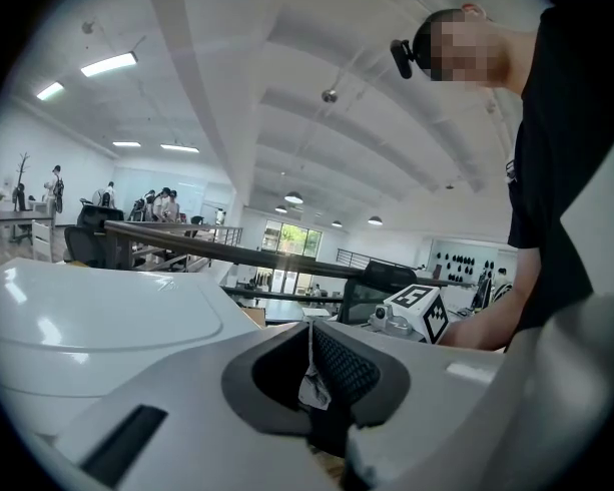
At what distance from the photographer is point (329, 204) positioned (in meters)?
5.651

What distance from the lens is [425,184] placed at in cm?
373.9

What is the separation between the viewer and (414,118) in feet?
6.008

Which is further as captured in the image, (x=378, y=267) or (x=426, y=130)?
(x=426, y=130)

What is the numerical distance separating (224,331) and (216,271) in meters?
3.644

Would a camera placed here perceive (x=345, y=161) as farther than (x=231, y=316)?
Yes

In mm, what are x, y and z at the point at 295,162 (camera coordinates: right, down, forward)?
(-331, -2403, 4063)

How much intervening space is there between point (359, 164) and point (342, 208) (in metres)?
2.113

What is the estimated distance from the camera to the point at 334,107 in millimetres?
2194

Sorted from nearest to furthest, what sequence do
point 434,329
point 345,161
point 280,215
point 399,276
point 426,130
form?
point 434,329
point 399,276
point 426,130
point 345,161
point 280,215

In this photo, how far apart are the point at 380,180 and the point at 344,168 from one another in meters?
1.218

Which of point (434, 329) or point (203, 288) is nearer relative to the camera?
point (434, 329)

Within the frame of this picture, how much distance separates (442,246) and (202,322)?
21.332 ft

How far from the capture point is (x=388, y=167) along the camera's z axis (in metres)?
3.497

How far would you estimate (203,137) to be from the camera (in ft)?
9.707

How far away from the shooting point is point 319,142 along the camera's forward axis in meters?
3.221

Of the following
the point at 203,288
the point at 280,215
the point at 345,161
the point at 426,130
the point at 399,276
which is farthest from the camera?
the point at 280,215

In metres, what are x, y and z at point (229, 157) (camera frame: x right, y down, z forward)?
(-1.342, -1.514, 2.251)

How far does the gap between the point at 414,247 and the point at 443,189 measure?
219.2cm

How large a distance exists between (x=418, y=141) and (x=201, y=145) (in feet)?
17.504

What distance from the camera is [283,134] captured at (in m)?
3.113

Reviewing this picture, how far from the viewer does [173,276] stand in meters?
0.258

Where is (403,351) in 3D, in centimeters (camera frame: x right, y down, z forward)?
(4.3, 4.7, 5.2)
